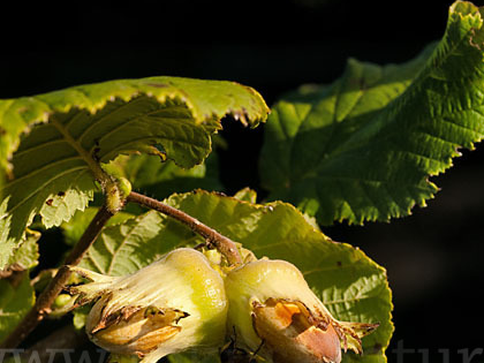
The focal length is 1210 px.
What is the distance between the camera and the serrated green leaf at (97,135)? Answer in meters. 0.228m
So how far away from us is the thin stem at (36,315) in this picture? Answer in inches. 9.9in
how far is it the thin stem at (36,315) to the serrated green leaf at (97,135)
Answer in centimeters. 4.5cm
